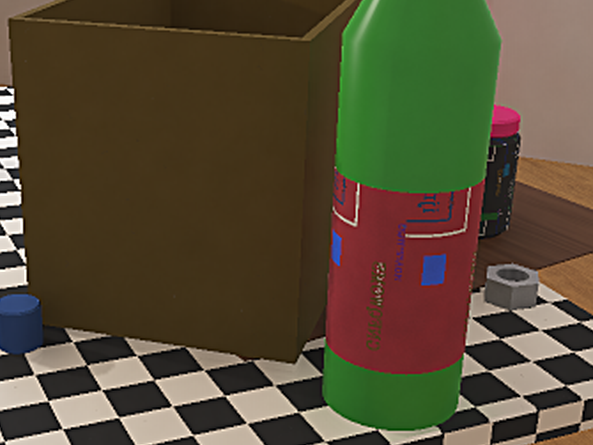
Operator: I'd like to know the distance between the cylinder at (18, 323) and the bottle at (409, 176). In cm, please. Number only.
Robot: 29.4
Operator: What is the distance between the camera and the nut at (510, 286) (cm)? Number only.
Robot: 80.9
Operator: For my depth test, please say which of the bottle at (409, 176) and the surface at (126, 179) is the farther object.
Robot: surface at (126, 179)
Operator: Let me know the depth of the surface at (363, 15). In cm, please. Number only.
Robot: 58.8
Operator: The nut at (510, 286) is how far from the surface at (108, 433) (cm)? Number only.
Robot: 33.7
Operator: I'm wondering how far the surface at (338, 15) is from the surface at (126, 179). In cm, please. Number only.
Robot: 17.9
